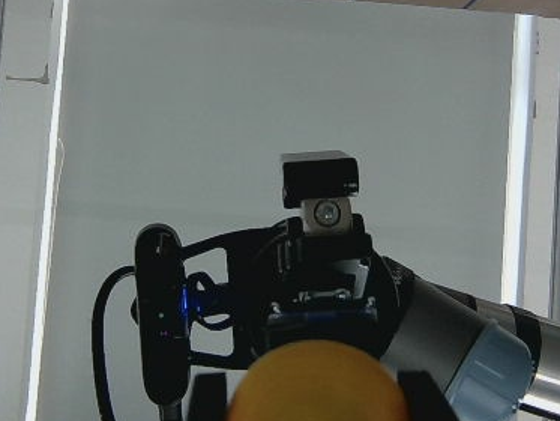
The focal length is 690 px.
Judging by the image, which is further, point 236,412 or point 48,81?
point 48,81

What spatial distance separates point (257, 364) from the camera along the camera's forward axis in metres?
0.153

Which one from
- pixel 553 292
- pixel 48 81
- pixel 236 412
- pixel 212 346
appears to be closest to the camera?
pixel 236 412

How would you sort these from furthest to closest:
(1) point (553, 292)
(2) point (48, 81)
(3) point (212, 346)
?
1. (2) point (48, 81)
2. (1) point (553, 292)
3. (3) point (212, 346)

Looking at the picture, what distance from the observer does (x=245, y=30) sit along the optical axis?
2291 millimetres

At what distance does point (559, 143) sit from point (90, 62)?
5.023ft

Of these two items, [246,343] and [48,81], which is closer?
[246,343]

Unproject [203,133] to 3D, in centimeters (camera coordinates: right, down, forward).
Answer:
(-25.6, -25.9, 230.3)

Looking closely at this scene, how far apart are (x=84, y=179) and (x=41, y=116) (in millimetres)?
255

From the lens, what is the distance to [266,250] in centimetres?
33.1

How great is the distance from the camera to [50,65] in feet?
7.414

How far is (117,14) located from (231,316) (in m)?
2.126

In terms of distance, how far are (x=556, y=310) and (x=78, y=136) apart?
156.7 centimetres

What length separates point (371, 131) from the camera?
233.6cm

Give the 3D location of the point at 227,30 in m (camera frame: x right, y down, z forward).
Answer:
(-0.176, -0.601, 2.288)

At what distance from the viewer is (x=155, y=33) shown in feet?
7.466

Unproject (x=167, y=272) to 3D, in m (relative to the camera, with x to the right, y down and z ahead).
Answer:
(-0.055, 0.030, 0.341)

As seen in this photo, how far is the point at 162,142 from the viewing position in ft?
7.539

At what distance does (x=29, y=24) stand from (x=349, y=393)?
2.359 meters

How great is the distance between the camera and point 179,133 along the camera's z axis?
90.51 inches

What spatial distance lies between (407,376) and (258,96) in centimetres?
219.2

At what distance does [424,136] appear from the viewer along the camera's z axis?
92.35 inches

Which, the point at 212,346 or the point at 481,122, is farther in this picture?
the point at 481,122
